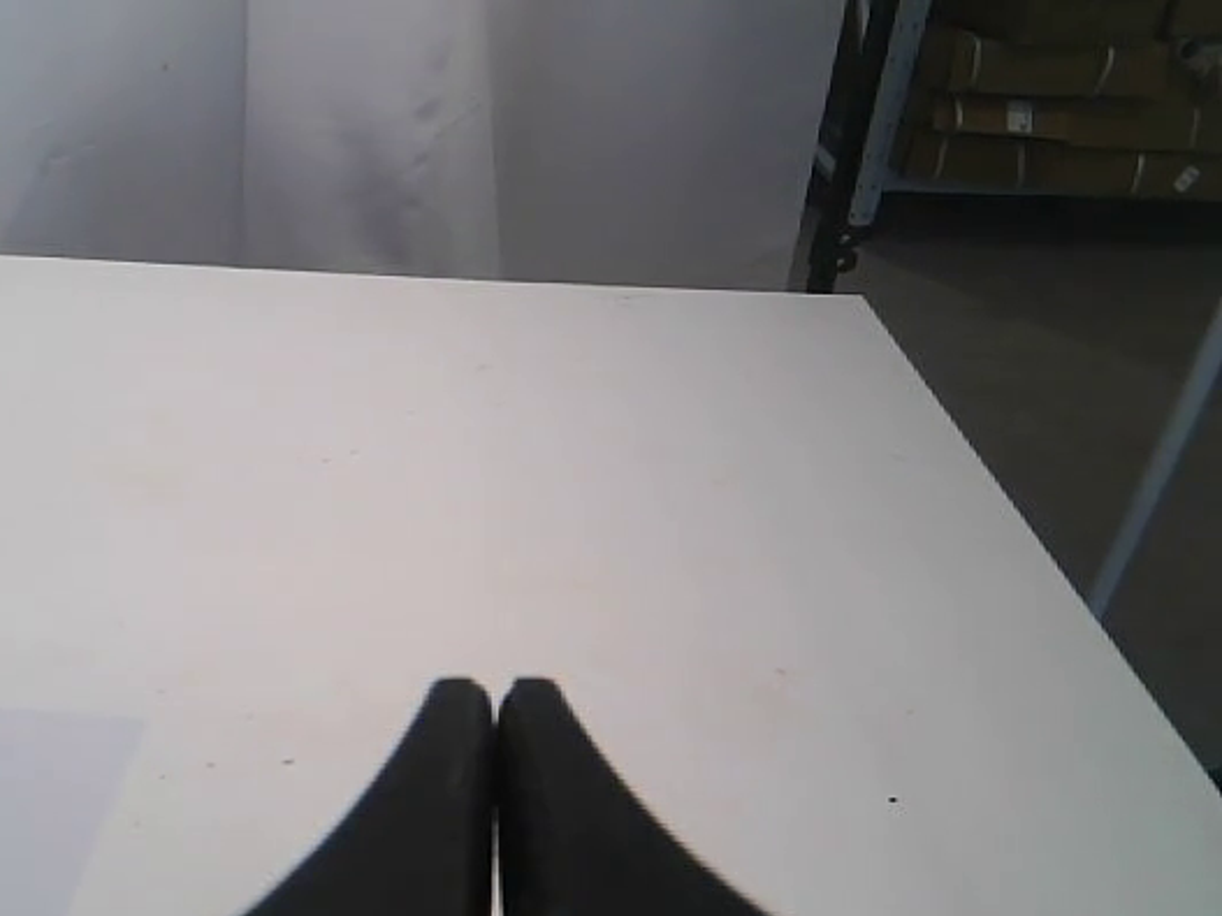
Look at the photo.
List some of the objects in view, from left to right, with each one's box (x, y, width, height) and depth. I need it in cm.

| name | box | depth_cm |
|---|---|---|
| brown cardboard box | [904, 130, 318, 69] | 329.4 |
| brown cardboard box | [916, 83, 306, 72] | 312.8 |
| brown cardboard box | [918, 26, 253, 74] | 312.1 |

